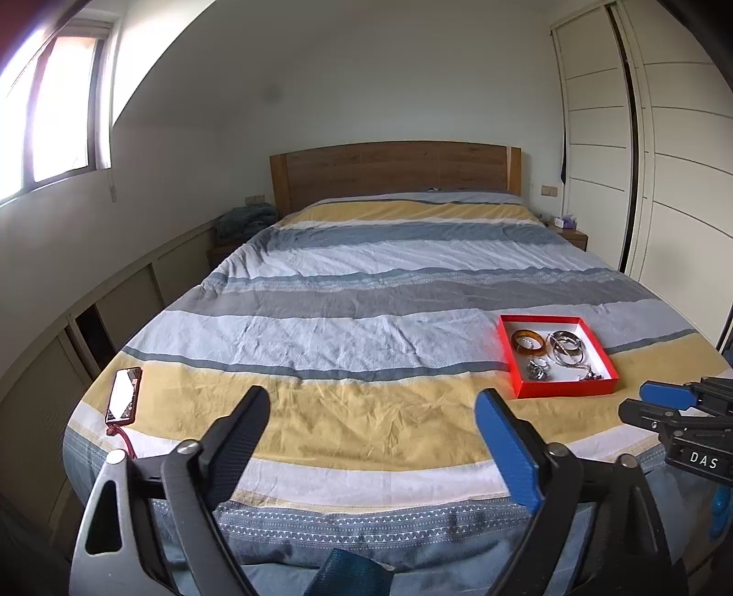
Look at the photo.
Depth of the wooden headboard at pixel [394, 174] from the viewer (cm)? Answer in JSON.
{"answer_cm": 181.5}
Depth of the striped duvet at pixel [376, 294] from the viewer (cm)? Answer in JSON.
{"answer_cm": 73.8}
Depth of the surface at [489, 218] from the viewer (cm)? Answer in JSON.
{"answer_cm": 147.5}
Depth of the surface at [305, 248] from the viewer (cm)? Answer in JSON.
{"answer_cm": 117.3}
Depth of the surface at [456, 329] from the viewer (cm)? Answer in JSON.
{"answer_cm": 56.9}
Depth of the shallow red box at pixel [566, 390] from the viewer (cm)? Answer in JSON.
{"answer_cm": 36.7}
